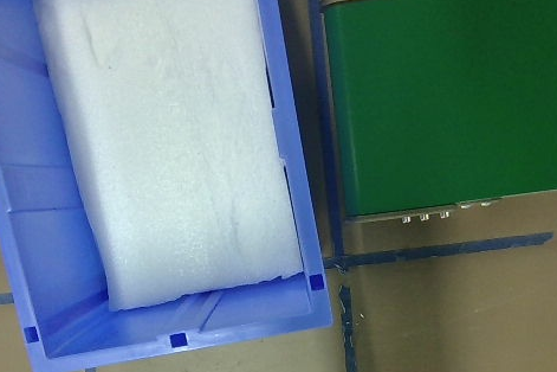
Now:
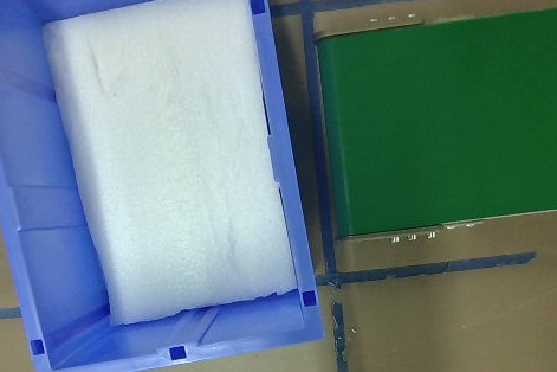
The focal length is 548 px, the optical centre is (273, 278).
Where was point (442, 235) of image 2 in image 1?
[456, 214]
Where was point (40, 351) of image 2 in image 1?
[34, 339]
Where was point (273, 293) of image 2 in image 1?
[278, 276]
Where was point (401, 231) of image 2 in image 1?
[412, 211]
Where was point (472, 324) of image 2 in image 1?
[485, 307]
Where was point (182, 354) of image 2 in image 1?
[183, 341]
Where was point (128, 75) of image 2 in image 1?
[123, 47]
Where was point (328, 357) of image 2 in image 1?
[335, 342]
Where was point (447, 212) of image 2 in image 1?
[459, 191]
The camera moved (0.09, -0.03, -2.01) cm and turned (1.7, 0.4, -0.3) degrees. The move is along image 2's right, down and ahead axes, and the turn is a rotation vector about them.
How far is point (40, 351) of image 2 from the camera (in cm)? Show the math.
Match in image 1: (34, 339)
Lens distortion: small
Without the rotation = (34, 339) rotated by (-1.7, -0.4, 0.3) degrees = (28, 354)
Disparity in x = 28 - 40 = -12 px
Pixels from centre = 28 - 273 = -245 px
Depth = (focal length * move right - pixels from centre * move ahead) / disparity = (548 * 0.09 - (-245) * (-2.01)) / (-12) = (49.32 - 492.45) / (-12) = -443.13 / (-12) = 36.9 cm
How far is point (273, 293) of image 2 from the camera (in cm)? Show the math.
Match in image 1: (278, 276)
Lens distortion: small
Without the rotation = (278, 276) rotated by (-1.7, -0.4, 0.3) degrees = (274, 292)
Disparity in x = 274 - 273 = 1 px, too small to triangulate
Depth ≈ 47.5 cm
